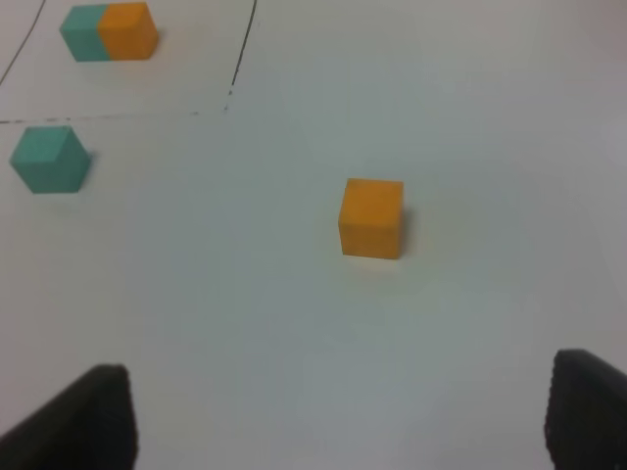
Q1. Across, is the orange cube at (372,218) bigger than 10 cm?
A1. no

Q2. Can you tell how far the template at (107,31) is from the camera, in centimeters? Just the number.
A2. 57.2

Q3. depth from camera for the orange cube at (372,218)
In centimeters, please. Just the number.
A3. 39.4

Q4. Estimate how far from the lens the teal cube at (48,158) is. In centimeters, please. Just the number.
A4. 47.3

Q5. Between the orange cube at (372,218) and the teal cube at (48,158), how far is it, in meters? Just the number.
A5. 0.264

